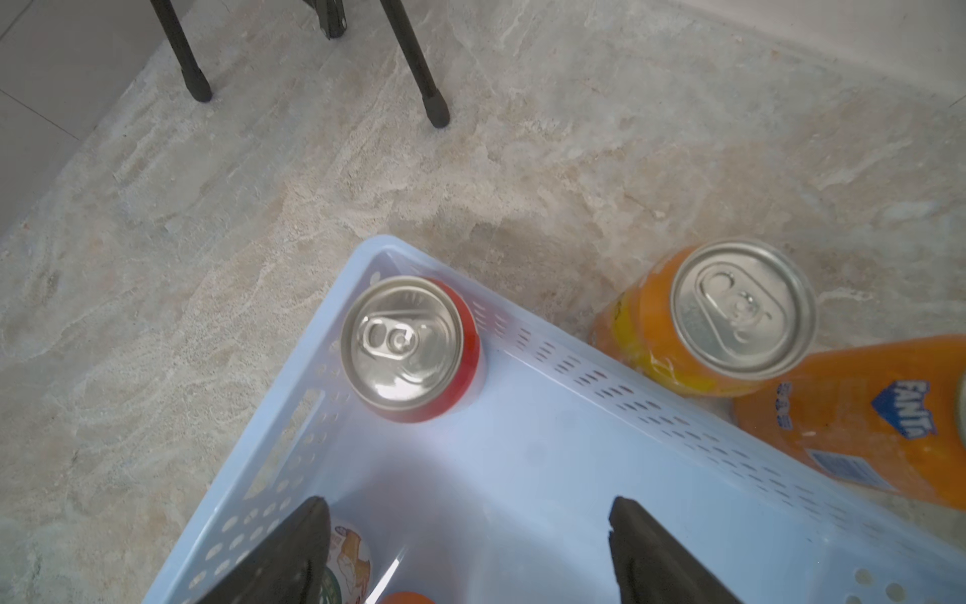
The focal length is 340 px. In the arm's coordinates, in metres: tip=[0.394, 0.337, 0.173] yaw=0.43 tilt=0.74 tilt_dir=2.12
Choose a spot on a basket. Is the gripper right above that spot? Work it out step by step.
Basket: pixel (474, 496)
Where the gripper would land: (492, 458)
Gap right in the image: about -0.013 m
Gap up in the image: about -0.023 m
Image right, in the arm's axes = (cos(yaw), sin(yaw)) = (cos(0.43), sin(0.43)) = (0.909, 0.417)
Image up, in the arm's axes = (-sin(yaw), cos(yaw)) = (-0.417, 0.909)
Move = gap right * image right + gap up * image up = -0.013 * (0.909, 0.417) + (-0.023) * (-0.417, 0.909) = (-0.002, -0.026) m
Goal = tip + move = (0.394, 0.337) + (-0.002, -0.026) = (0.392, 0.311) m
Distance to move = sqrt((-0.002)^2 + (-0.026)^2) = 0.026 m
Lined up (within 0.02 m)? 0.026 >= 0.02, so no
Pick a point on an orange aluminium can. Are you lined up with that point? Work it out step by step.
Orange aluminium can: pixel (712, 325)
Where the gripper would land: (492, 458)
Gap right in the image: about 0.095 m
Gap up in the image: about 0.059 m
Image right, in the arm's axes = (cos(yaw), sin(yaw)) = (cos(0.43), sin(0.43)) = (0.909, 0.417)
Image up, in the arm's axes = (-sin(yaw), cos(yaw)) = (-0.417, 0.909)
Move = gap right * image right + gap up * image up = 0.095 * (0.909, 0.417) + 0.059 * (-0.417, 0.909) = (0.062, 0.093) m
Goal = tip + move = (0.394, 0.337) + (0.062, 0.093) = (0.456, 0.430) m
Distance to move = sqrt(0.062^2 + 0.093^2) = 0.112 m
Lined up (within 0.02 m)? 0.112 >= 0.02, so no
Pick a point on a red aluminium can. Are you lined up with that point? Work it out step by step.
Red aluminium can: pixel (414, 363)
Where the gripper would land: (492, 458)
Gap right in the image: about -0.027 m
Gap up in the image: about 0.046 m
Image right, in the arm's axes = (cos(yaw), sin(yaw)) = (cos(0.43), sin(0.43)) = (0.909, 0.417)
Image up, in the arm's axes = (-sin(yaw), cos(yaw)) = (-0.417, 0.909)
Move = gap right * image right + gap up * image up = -0.027 * (0.909, 0.417) + 0.046 * (-0.417, 0.909) = (-0.044, 0.031) m
Goal = tip + move = (0.394, 0.337) + (-0.044, 0.031) = (0.350, 0.368) m
Distance to move = sqrt((-0.044)^2 + 0.031^2) = 0.054 m
Lined up (within 0.02 m)? 0.054 >= 0.02, so no
